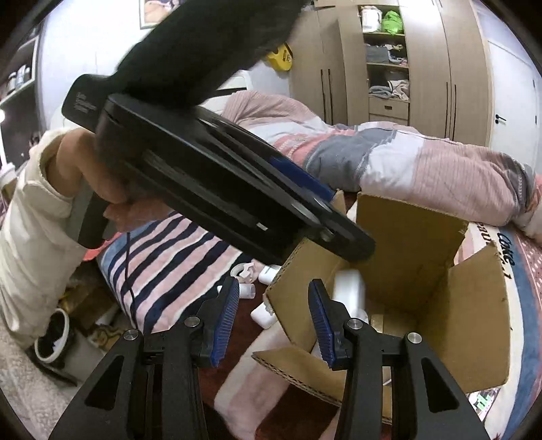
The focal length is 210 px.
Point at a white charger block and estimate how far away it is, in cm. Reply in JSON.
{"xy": [260, 315], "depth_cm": 28.8}
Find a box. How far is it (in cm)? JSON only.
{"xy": [416, 290], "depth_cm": 21.8}
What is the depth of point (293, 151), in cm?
63.5
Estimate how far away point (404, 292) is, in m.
0.233
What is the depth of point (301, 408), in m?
0.182
